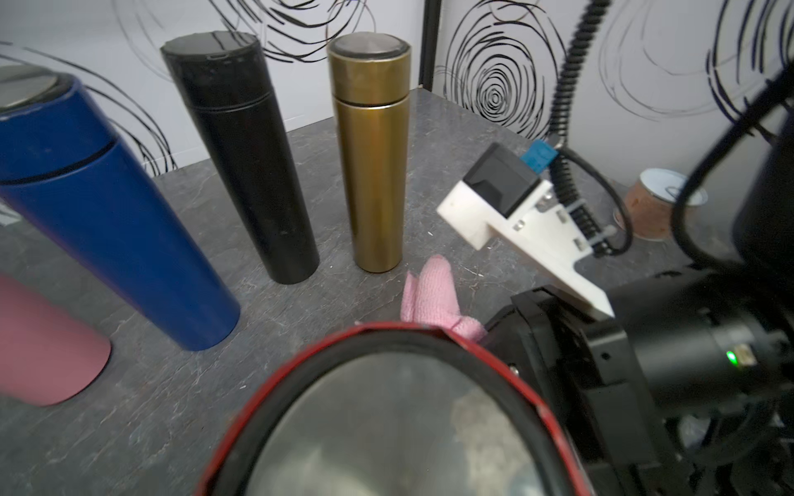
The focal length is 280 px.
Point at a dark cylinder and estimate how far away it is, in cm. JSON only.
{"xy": [216, 63], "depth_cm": 17.5}
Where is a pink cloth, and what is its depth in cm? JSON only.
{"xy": [431, 305], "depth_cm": 16.7}
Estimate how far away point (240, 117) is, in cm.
19.8
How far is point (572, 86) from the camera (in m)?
0.145
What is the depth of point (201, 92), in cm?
18.3
